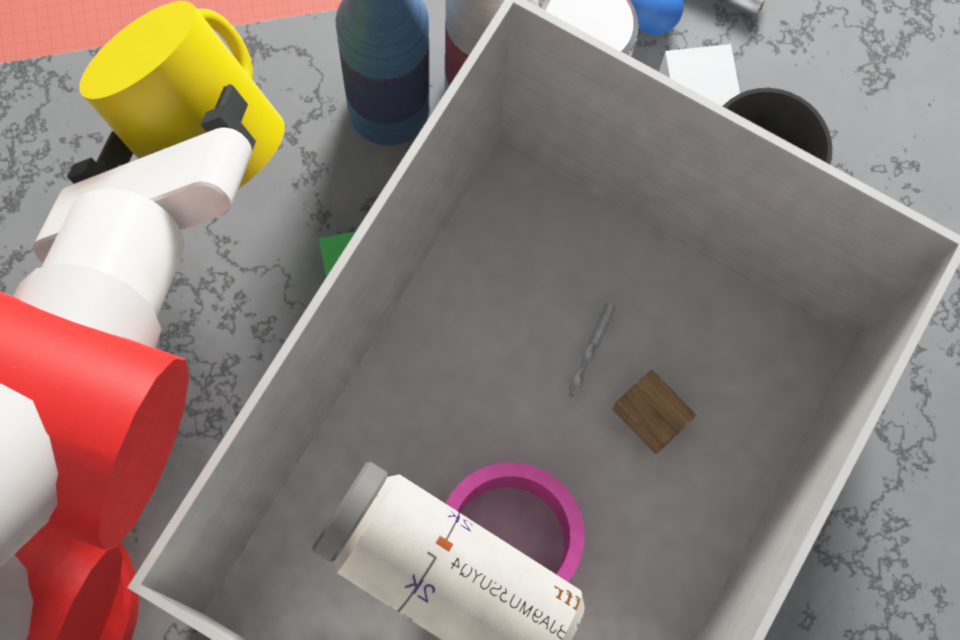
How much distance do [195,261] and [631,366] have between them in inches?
12.44

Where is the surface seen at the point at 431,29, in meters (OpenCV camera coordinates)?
(-0.036, -0.216, 1.104)

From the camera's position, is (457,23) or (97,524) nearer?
(97,524)

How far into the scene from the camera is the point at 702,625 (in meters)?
0.99

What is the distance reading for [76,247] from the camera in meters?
0.79

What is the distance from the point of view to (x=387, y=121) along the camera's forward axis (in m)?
1.03

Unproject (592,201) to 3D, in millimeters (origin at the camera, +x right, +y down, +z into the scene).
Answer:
(81, -85, 1069)

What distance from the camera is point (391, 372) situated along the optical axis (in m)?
1.03

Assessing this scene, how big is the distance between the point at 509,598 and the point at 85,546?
0.26m

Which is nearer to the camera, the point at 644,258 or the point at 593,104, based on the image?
the point at 593,104

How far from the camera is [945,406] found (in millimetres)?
1040

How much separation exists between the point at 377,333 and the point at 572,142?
189 mm

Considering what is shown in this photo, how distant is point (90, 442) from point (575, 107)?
402 mm

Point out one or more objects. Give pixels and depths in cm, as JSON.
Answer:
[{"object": "block", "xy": [653, 411], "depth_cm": 100.3}]

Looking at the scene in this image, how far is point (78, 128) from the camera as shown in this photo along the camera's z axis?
1.07 metres

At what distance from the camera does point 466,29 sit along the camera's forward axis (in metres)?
0.95

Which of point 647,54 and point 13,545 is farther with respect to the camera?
point 647,54

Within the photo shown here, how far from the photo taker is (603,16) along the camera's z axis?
3.203ft
